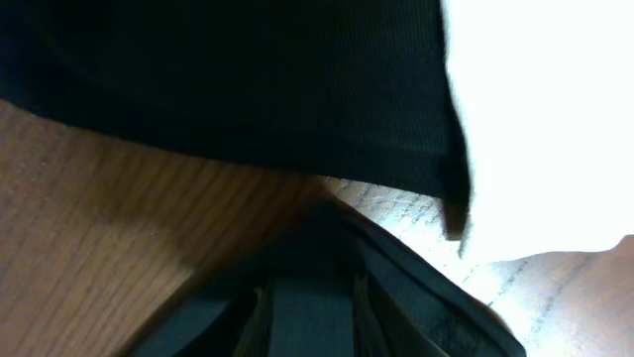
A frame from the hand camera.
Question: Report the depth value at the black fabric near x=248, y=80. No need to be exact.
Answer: 75mm

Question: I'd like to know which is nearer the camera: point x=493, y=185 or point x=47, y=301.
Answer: point x=493, y=185

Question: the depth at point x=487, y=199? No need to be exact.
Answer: 80mm

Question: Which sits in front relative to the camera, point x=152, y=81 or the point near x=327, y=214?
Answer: point x=152, y=81

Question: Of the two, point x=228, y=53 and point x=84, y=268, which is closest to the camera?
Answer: point x=228, y=53

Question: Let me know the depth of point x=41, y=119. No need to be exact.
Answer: 85mm

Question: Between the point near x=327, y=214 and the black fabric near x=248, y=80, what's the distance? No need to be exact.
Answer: 43mm

